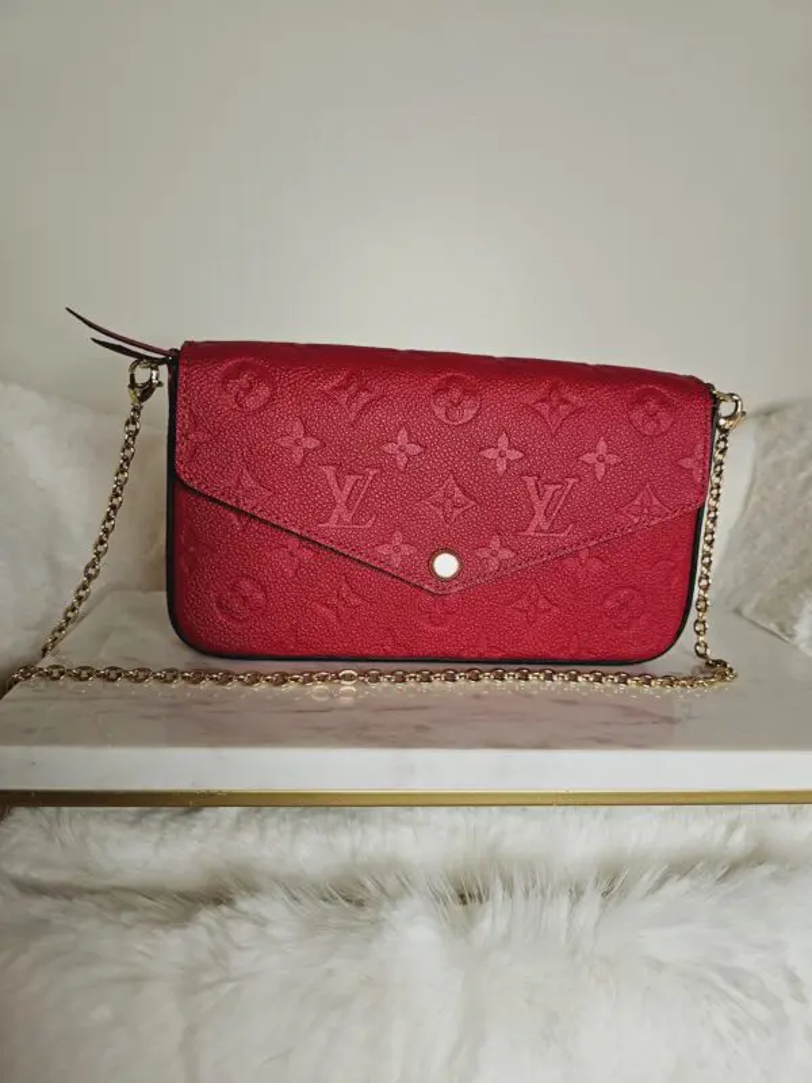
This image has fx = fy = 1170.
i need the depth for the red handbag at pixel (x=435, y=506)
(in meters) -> 0.447 m
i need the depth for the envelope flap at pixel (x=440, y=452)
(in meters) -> 0.444 m
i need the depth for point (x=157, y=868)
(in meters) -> 0.410 m
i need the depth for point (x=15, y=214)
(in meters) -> 0.610 m
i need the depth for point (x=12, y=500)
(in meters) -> 0.520 m
